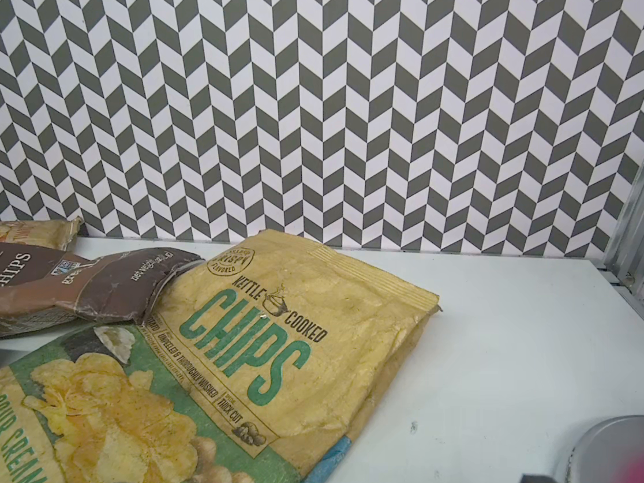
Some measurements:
the point at (179, 278) depth - 35.8 centimeters.
dist the point at (328, 461) to the point at (188, 231) - 36.2 centimeters.
depth reading for the point at (328, 461) - 23.1 centimeters.
the point at (188, 231) depth (from camera) - 51.1 centimeters.
the point at (281, 207) depth value - 48.7 centimeters.
sensor-to-point at (419, 419) distance - 26.4 centimeters.
range to the point at (72, 167) - 48.0 centimeters.
